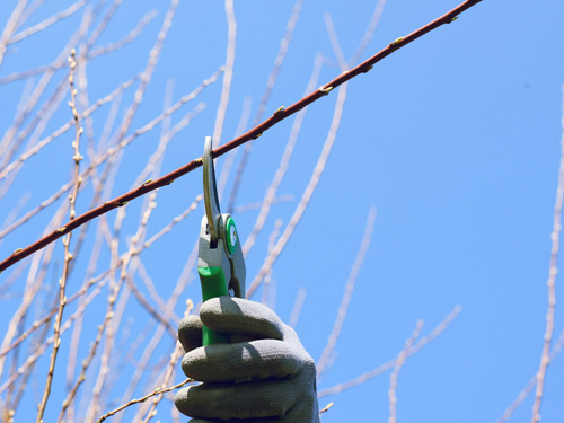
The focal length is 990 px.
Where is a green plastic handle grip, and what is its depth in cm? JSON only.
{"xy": [212, 291], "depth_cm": 69.3}
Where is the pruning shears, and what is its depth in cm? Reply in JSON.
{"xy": [217, 247], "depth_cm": 68.5}
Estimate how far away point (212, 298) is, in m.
0.691
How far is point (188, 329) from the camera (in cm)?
75.5
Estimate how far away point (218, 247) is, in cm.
68.3
